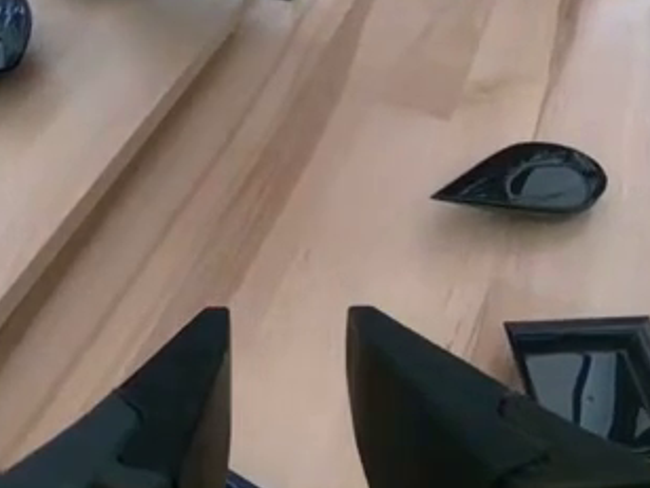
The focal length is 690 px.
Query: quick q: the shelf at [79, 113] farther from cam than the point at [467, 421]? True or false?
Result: True
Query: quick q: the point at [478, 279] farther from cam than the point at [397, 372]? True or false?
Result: True
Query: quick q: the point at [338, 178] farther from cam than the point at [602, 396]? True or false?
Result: True
